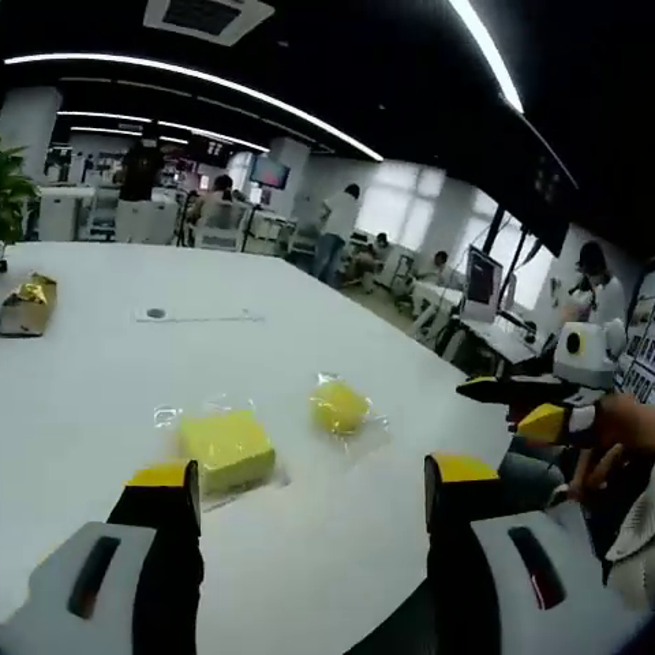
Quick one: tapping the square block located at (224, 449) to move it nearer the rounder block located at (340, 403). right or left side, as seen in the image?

left

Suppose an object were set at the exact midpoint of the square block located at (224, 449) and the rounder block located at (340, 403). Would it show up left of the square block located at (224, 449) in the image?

no

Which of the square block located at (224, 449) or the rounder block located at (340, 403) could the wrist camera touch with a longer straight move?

the rounder block

